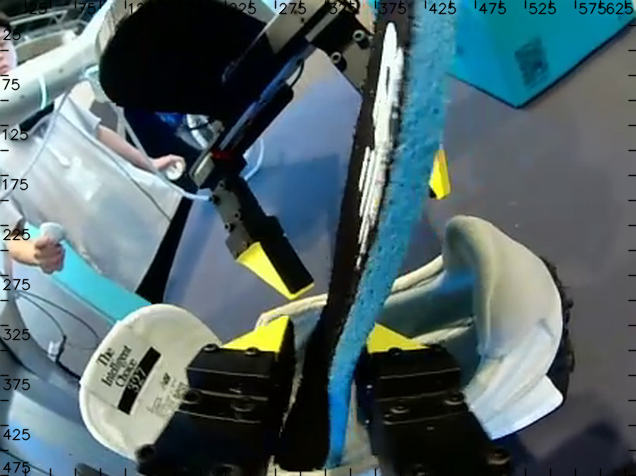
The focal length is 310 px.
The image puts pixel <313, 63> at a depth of 1.707 metres.
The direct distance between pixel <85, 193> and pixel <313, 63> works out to 1.554 metres.
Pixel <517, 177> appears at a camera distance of 0.221 metres.
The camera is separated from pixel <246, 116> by 0.157 metres.
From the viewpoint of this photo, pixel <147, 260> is 0.811 metres away.
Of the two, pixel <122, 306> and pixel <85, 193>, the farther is pixel <122, 306>.
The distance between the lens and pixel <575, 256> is 0.155 metres.
